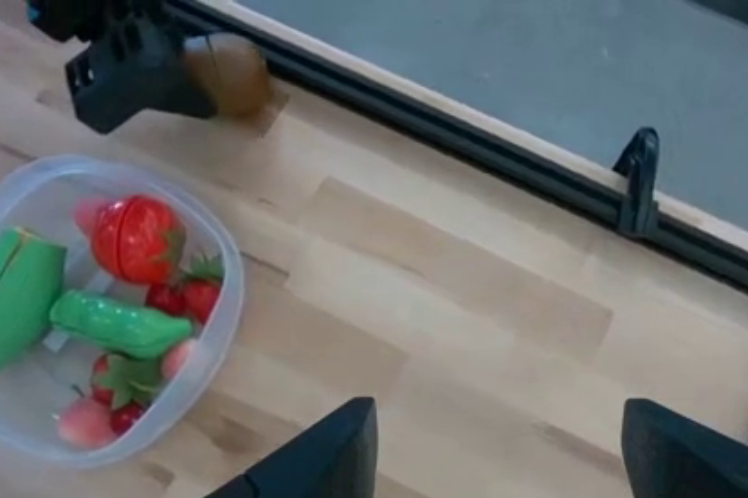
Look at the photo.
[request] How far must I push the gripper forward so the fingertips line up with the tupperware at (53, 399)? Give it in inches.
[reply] About 8.9in.
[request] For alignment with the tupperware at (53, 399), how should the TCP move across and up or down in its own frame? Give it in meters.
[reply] 0.265m left, 0.115m down.
